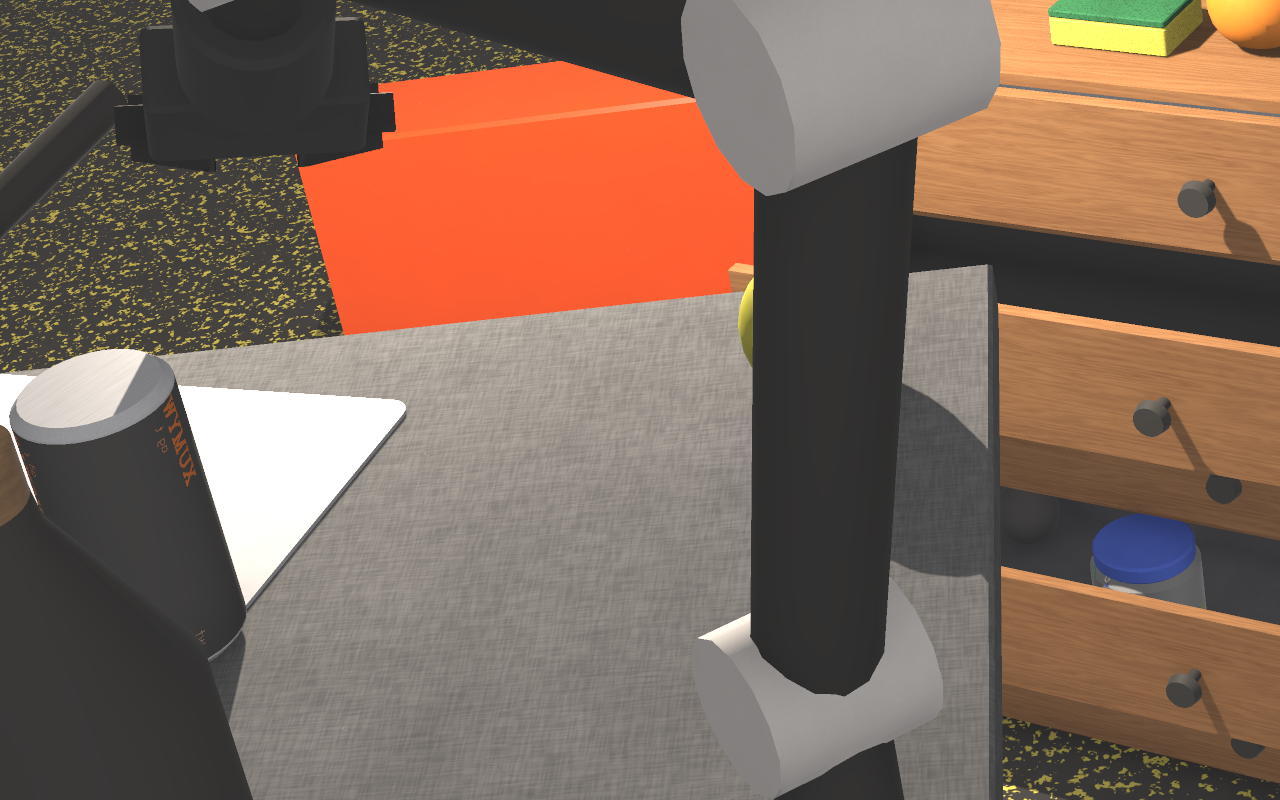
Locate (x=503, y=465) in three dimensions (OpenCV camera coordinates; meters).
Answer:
(-0.060, 0.029, 1.257)

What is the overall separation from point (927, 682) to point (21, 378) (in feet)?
2.224

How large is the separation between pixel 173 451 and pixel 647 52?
0.446m

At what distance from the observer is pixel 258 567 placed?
1.219 metres

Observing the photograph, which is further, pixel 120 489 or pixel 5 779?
pixel 120 489

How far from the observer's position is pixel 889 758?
87.6 cm

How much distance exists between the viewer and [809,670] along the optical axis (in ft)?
2.741

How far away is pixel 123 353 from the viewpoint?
114.3 centimetres

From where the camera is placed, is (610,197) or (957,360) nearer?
(957,360)

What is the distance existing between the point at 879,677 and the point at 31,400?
420mm

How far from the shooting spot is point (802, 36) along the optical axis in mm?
658

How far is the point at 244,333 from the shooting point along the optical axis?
11.105 ft

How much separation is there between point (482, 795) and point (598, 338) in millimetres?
329

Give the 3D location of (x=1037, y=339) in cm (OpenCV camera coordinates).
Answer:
(29.2, -4.4, 211.4)

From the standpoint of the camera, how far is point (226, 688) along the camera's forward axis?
1.151 m

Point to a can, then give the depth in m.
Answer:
[131, 483], 1.111 m

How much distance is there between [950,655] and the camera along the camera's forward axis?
1.082m

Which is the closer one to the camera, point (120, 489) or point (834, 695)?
point (834, 695)
